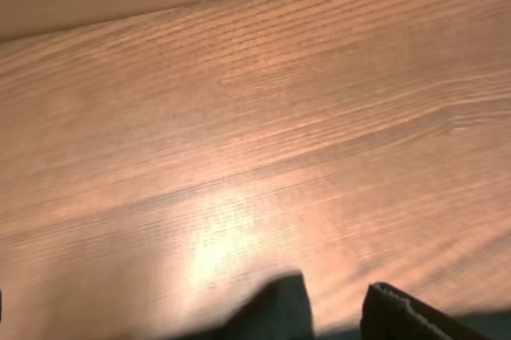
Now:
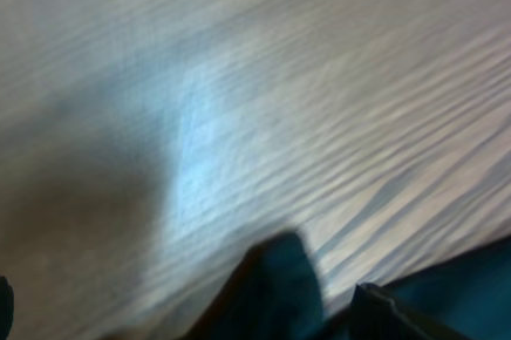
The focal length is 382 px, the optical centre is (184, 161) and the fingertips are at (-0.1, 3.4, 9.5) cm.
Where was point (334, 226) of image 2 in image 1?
[325, 286]
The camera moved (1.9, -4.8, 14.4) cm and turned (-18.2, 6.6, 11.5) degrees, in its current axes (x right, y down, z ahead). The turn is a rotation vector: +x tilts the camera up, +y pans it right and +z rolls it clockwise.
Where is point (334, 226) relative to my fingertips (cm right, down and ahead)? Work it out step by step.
Match in image 1: (325, 286)
Lens distortion: small
Corrected for the turn = (325, 286) rotated by (18.2, -6.6, -11.5) degrees = (281, 135)
Parallax in y = 135 − 226 = -91 px
Pixels from centre = 135 − 161 = -26 px
Depth = (focal length × move down − pixels from centre × move ahead) / parallax = (382 × (-4.8) − (-26) × 14.4) / (-91) = (-1833.6 − (-374.4)) / (-91) = -1459.2 / (-91) = 16.0 cm
Right of the camera = (x − centre x) × depth / focal length = (334 − 184) × 16.0 / 382 = 6.3 cm
Down from the camera = (y − centre y) × depth / focal length = (226 − 161) × 16.0 / 382 = 2.7 cm
From the fingertips = (right, down, depth) − fingertips = (6.3, 2.7, 16.0) − (-0.1, 3.4, 9.5) = (6.4, -0.7, 6.5) cm
Between the fingers? no
